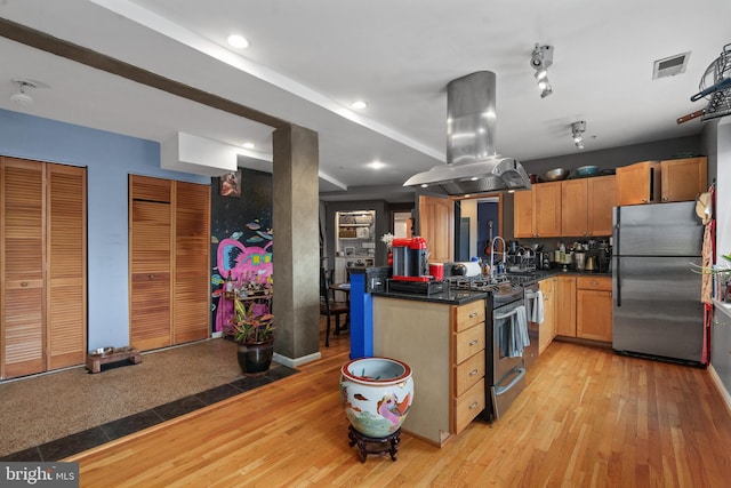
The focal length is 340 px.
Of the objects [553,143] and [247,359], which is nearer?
[247,359]

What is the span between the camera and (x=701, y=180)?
348cm

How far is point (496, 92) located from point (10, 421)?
4.42m

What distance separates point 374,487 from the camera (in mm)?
1728

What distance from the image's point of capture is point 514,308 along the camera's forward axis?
2.62 metres

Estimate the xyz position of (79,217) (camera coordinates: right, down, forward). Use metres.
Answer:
(-3.02, -0.28, 3.56)

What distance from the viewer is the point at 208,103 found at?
290cm

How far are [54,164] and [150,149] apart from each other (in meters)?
0.91

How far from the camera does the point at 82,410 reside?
2539mm

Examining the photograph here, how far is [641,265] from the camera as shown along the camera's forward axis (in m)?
3.66

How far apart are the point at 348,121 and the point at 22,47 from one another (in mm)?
2333

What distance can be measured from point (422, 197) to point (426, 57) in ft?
9.42

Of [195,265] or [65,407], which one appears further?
[195,265]

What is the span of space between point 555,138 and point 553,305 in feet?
6.69

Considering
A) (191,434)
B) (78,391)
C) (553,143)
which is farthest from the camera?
(553,143)

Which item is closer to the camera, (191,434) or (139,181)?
(191,434)

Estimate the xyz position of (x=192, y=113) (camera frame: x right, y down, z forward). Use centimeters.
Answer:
(-164, -124, 320)

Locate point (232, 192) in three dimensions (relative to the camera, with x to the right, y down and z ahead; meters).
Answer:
(-1.91, -0.74, 4.84)

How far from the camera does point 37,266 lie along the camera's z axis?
3.31m

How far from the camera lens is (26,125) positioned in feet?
10.7

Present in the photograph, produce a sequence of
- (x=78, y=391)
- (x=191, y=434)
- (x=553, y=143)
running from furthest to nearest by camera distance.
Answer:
(x=553, y=143), (x=78, y=391), (x=191, y=434)

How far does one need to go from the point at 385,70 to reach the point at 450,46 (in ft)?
1.67

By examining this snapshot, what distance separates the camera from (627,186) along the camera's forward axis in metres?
3.87
